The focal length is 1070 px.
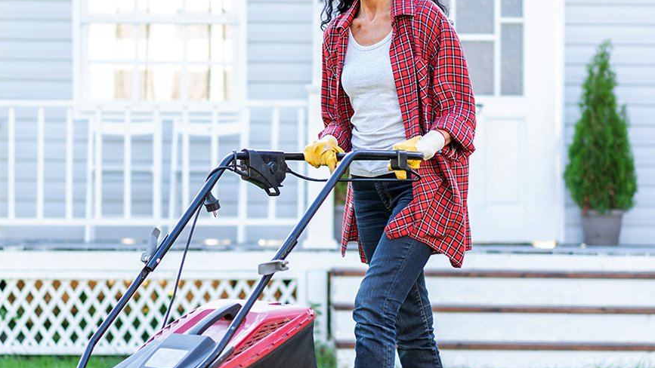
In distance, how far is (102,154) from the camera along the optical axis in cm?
691

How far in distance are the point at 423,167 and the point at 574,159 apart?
4030 millimetres

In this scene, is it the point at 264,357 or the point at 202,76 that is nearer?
the point at 264,357

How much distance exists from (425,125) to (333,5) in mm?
517

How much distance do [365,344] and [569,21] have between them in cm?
466

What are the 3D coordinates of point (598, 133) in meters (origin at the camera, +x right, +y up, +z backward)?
(1.70, 0.32, -6.75)

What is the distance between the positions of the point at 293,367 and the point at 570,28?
4824 millimetres

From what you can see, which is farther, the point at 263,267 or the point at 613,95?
the point at 613,95

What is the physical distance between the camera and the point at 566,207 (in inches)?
276

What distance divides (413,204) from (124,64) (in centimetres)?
438

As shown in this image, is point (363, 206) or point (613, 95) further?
point (613, 95)

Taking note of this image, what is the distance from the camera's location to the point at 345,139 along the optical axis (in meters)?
3.20

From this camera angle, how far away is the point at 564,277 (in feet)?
17.9

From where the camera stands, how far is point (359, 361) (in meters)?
2.94

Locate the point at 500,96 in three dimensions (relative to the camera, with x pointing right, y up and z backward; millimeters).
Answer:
(1130, 569, -7016)

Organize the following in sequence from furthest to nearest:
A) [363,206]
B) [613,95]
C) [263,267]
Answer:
[613,95] → [363,206] → [263,267]

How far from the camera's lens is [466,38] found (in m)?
7.00

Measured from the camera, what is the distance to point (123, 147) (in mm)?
6950

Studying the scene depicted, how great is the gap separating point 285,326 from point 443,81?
81 centimetres

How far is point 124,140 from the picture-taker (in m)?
6.64

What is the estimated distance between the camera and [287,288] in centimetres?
571

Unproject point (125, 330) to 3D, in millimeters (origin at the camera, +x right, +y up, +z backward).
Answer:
(-1099, -801, -5761)

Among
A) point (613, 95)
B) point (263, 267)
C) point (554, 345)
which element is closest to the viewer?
point (263, 267)
